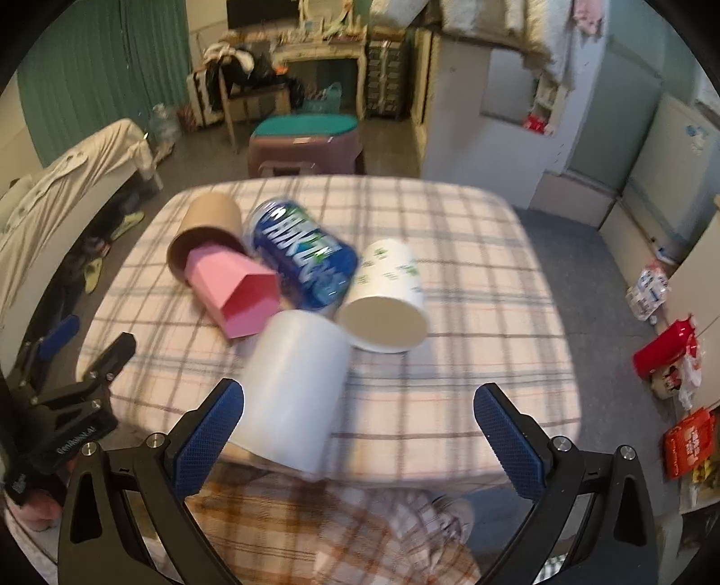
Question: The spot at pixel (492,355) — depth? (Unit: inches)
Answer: 9.4

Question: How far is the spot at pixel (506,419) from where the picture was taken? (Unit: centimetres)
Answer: 7.8

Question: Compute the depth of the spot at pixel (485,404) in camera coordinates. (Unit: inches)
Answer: 3.8

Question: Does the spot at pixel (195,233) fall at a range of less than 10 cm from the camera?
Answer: no

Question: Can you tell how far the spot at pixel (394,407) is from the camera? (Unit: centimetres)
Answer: 21.3

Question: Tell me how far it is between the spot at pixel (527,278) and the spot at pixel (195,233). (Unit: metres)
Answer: 0.376

